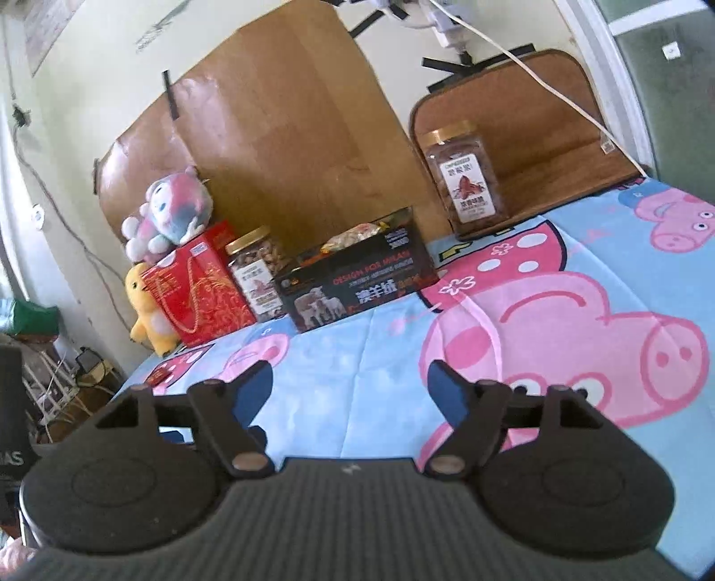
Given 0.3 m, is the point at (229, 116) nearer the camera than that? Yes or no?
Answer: No
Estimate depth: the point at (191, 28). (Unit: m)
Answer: 0.485 m
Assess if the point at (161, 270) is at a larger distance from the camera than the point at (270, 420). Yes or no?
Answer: Yes
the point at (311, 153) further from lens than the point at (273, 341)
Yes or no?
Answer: Yes
